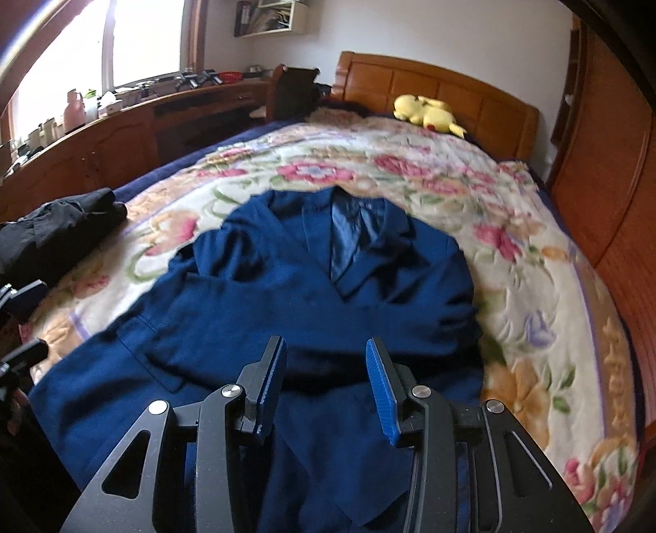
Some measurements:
From the lens, the spot at pixel (x=223, y=89) is about 111.9 centimetres away.
In terms of distance to the camera, between the spot at pixel (x=317, y=494) and the spot at pixel (x=448, y=131) the larger belongs to the spot at pixel (x=448, y=131).
The depth at the spot at pixel (x=383, y=387) is 7.8 centimetres.
With the spot at pixel (x=169, y=454) set to zero depth, the spot at pixel (x=294, y=205) sits at 43.3 centimetres.
The spot at pixel (x=383, y=387) lies at a distance from the spot at pixel (x=223, y=89) of about 171.4 centimetres.
